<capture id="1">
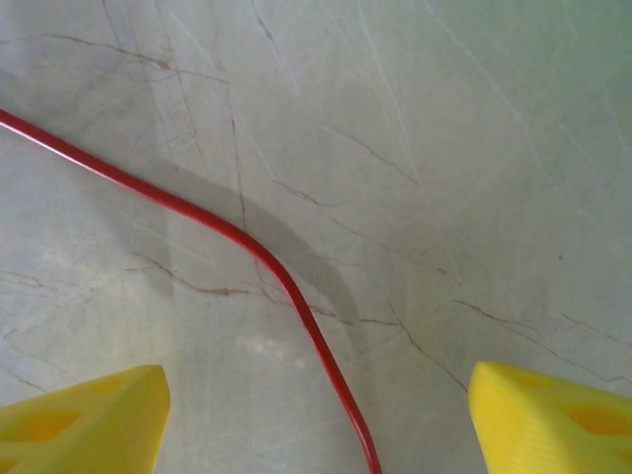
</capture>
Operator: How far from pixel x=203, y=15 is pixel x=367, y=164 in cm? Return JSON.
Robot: {"value_cm": 4.7}
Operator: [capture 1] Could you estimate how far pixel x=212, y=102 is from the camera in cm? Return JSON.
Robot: {"value_cm": 8.5}
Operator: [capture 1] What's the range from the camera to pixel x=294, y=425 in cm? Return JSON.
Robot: {"value_cm": 10.7}
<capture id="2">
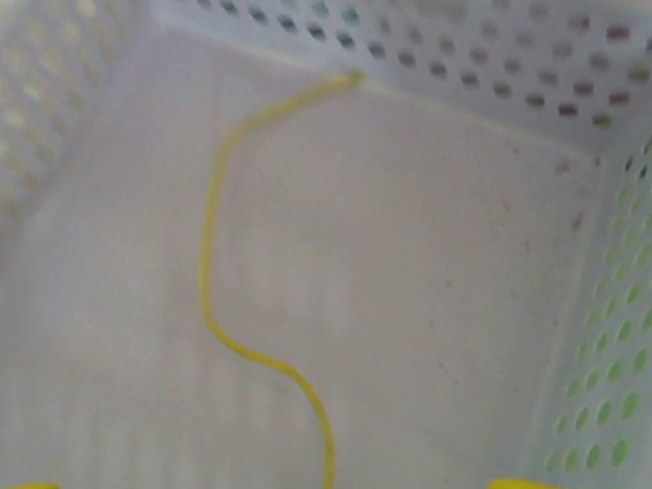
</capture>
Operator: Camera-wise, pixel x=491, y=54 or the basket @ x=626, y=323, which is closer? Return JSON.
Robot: {"value": "basket @ x=626, y=323"}
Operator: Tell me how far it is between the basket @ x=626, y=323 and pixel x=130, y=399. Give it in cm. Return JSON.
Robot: {"value_cm": 18.7}
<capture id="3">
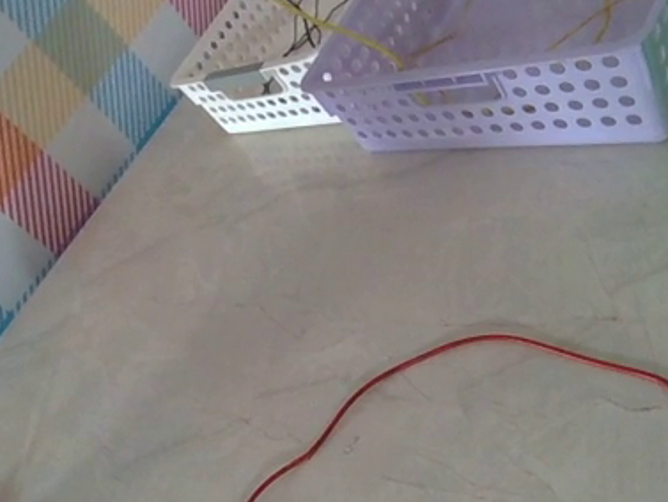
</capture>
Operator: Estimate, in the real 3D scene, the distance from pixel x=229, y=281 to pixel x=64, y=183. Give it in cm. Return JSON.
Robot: {"value_cm": 37.6}
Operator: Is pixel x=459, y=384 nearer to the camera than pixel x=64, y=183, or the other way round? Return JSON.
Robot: {"value": "pixel x=459, y=384"}
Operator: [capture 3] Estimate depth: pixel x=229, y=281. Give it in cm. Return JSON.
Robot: {"value_cm": 56.8}
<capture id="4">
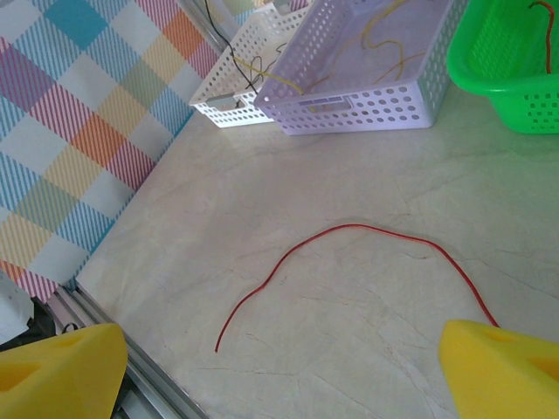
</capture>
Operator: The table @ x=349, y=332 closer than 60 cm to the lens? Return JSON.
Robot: {"value": true}
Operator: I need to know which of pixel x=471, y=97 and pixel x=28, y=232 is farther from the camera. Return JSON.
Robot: {"value": "pixel x=28, y=232"}
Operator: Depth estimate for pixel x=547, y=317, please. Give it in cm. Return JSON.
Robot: {"value_cm": 24.8}
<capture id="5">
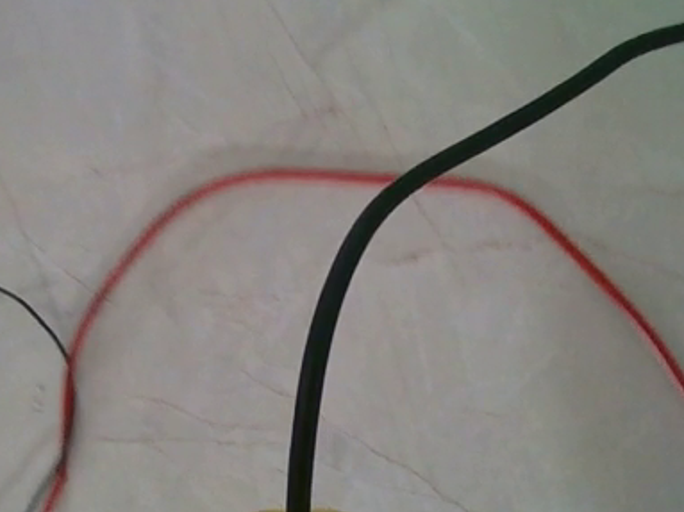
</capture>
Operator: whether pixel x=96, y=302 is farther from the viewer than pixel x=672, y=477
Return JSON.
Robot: {"value": true}
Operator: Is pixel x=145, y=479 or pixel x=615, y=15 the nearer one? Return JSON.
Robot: {"value": "pixel x=615, y=15"}
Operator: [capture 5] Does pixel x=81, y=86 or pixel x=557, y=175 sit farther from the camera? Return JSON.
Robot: {"value": "pixel x=81, y=86"}
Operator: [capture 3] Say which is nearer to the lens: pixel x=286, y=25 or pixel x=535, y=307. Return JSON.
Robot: {"value": "pixel x=535, y=307"}
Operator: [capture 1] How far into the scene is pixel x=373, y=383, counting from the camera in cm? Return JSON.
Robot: {"value_cm": 10.3}
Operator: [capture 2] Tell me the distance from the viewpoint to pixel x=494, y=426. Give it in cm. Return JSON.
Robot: {"value_cm": 25.4}
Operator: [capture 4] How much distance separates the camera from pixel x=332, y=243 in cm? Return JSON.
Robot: {"value_cm": 39.5}
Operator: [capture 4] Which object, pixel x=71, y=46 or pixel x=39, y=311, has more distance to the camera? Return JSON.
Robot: {"value": "pixel x=71, y=46"}
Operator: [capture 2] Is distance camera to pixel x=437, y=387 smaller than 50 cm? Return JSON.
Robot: {"value": true}
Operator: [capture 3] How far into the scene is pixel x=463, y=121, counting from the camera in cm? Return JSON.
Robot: {"value_cm": 47.7}
